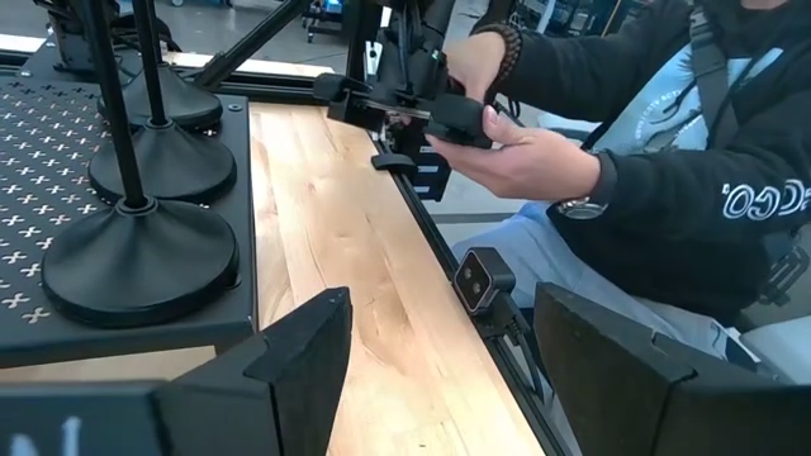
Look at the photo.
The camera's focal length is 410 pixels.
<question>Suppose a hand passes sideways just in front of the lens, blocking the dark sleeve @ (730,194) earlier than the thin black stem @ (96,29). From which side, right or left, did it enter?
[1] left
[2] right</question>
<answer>2</answer>
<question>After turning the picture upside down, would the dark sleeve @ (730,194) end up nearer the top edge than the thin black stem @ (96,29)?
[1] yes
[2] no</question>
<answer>1</answer>
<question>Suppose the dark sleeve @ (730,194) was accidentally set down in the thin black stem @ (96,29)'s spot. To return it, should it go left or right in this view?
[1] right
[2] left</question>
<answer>1</answer>
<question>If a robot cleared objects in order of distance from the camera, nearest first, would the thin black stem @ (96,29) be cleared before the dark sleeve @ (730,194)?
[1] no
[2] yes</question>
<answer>2</answer>
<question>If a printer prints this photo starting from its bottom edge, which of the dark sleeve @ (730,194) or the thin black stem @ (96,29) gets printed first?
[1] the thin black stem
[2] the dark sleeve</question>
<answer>2</answer>
